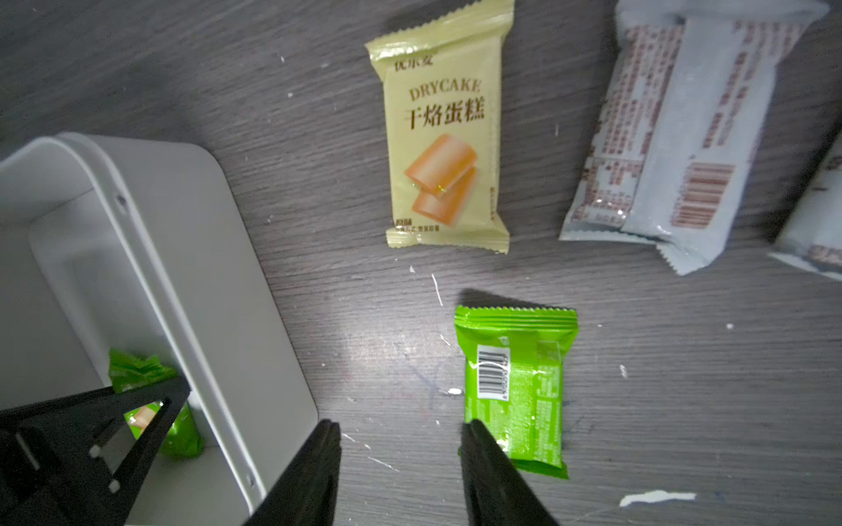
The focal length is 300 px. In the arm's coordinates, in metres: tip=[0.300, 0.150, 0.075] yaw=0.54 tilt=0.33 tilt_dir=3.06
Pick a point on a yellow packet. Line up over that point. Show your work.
Yellow packet: pixel (444, 133)
Where the gripper would land: (445, 331)
Error right in the picture ≈ 0.000 m
Error up in the picture ≈ 0.089 m
Picture right, in the arm's axes = (cos(yaw), sin(yaw)) = (cos(0.54), sin(0.54)) = (0.858, 0.514)
Picture up, in the arm's axes = (-sin(yaw), cos(yaw)) = (-0.514, 0.858)
Move = error right × picture right + error up × picture up = 0.000 × (0.858, 0.514) + 0.089 × (-0.514, 0.858) = (-0.046, 0.076) m
Goal = tip + move = (0.300, 0.150) + (-0.046, 0.076) = (0.254, 0.226) m
Length of the move = √((-0.046)² + 0.076²) = 0.089 m
Lined up before moving (within 0.02 m)? 0.089 ≥ 0.02, so no
